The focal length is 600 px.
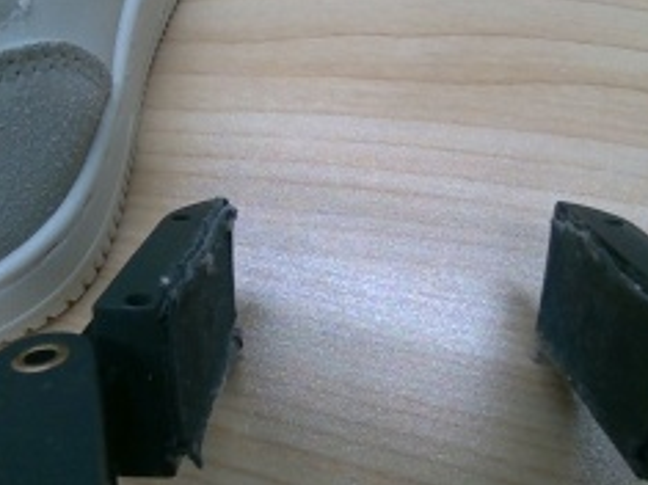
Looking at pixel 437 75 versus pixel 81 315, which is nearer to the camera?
pixel 81 315

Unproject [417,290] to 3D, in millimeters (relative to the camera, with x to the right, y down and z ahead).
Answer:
(18, 9, 112)

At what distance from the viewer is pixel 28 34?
0.274 ft

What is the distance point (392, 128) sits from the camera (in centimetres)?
12.9

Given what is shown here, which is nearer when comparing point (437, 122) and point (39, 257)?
point (39, 257)

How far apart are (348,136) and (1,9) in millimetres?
69

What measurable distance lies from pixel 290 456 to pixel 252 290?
30 mm

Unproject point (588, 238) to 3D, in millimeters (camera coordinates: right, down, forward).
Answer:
(36, -1, 80)

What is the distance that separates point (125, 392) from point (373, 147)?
0.252 ft

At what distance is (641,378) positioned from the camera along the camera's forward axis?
69mm

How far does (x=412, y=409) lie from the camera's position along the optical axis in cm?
10.2

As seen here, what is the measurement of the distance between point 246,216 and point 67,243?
0.034 meters

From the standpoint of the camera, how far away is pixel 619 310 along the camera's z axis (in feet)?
0.239

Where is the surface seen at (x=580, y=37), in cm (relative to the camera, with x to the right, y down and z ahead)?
(6.2, -5.0, 14.1)

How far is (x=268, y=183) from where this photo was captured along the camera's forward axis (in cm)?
12.3

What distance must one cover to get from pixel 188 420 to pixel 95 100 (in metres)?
0.057

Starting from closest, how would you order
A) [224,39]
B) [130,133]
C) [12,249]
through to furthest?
[12,249], [130,133], [224,39]

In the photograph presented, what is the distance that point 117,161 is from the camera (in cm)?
11.1

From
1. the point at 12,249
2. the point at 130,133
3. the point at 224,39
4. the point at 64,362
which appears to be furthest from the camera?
the point at 224,39

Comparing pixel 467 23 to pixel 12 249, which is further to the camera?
pixel 467 23

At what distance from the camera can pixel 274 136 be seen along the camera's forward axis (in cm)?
12.8

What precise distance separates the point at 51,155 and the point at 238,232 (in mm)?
38

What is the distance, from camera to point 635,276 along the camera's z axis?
0.071 m
